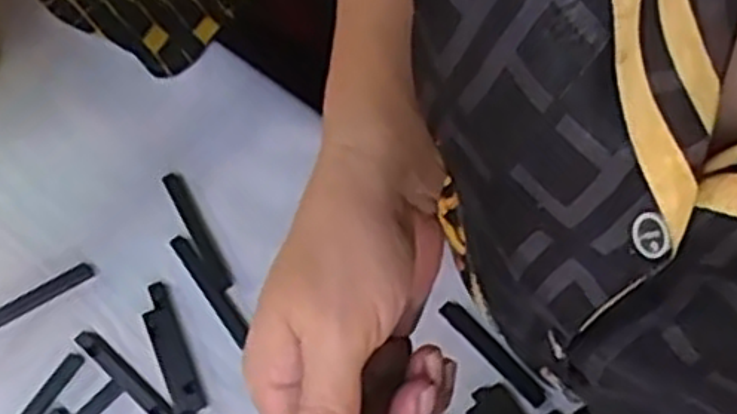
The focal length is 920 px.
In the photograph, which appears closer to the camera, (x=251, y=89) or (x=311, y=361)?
(x=311, y=361)

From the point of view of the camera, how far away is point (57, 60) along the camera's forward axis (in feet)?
1.886

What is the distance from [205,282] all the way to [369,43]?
0.751ft

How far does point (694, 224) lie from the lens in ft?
0.814

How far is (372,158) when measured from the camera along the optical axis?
0.318m

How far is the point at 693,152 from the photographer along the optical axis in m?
0.236

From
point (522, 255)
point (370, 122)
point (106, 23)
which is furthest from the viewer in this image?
point (106, 23)

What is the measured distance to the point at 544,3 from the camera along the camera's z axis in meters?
0.248

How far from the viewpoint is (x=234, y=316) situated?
1.716 ft

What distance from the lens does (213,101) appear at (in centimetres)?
55.6

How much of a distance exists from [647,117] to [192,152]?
0.360 m

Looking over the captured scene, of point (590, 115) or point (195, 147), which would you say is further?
point (195, 147)

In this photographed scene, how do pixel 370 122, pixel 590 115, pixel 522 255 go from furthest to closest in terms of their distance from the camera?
pixel 370 122
pixel 522 255
pixel 590 115

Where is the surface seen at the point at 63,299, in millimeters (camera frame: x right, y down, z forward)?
(-175, 53, 530)

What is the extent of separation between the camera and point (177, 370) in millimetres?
510

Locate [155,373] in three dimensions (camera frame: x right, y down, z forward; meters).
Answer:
(-0.118, 0.092, 0.511)

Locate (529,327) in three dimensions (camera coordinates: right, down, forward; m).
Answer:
(0.063, 0.047, 0.357)

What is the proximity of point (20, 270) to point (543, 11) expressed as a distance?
0.387 meters

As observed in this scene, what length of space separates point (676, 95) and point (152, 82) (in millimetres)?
396

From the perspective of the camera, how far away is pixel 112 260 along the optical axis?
0.533 meters

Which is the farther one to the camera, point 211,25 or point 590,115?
point 211,25

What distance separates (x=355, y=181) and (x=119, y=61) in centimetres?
30.1

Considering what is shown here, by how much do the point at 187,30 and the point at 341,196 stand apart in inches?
11.01
